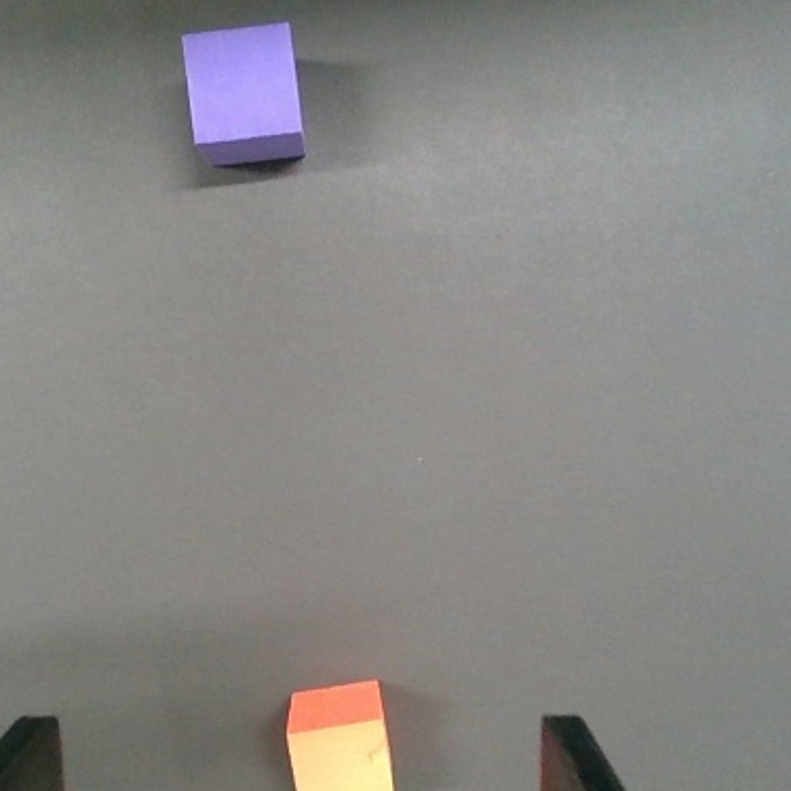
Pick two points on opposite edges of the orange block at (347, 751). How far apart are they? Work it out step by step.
Physical size ≈ 5.9 cm
Endpoints: (292, 760), (386, 745)
Size in pixels = √((386 − 292)² + (760 − 745)²) = 95 px
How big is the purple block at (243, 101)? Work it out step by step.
Physical size ≈ 7.4 cm
Endpoints: (235, 28), (251, 162)
Size in pixels = √((251 − 235)² + (162 − 28)²) = 135 px
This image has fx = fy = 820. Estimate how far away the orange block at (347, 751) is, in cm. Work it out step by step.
Distance = focal length × physical size ÷ size in pixels = 820 × 5.9 ÷ 95 = 50.9 cm
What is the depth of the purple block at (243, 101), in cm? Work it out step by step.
Distance = focal length × physical size ÷ size in pixels = 820 × 7.4 ÷ 135 = 44.9 cm
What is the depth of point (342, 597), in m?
0.556
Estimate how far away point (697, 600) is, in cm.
55.5
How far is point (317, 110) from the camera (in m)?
0.513
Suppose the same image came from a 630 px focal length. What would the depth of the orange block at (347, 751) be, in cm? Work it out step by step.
Distance = focal length × physical size ÷ size in pixels = 630 × 5.9 ÷ 95 = 39.1 cm
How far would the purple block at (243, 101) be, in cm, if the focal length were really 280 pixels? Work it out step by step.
Distance = focal length × physical size ÷ size in pixels = 280 × 7.4 ÷ 135 = 15.3 cm
